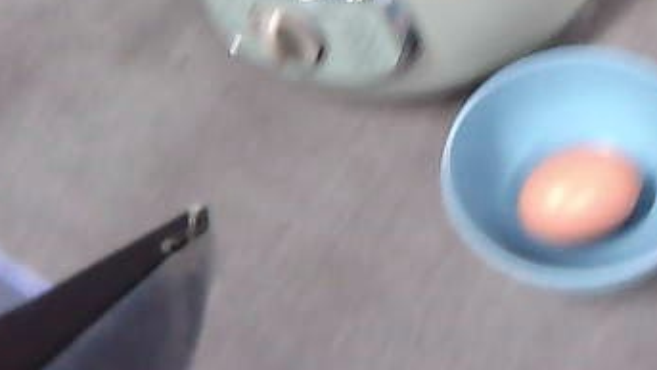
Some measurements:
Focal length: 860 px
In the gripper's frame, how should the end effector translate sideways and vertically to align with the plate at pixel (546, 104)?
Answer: 46 millimeters right, then 102 millimeters down.
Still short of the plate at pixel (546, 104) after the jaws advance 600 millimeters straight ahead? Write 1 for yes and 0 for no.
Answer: 0
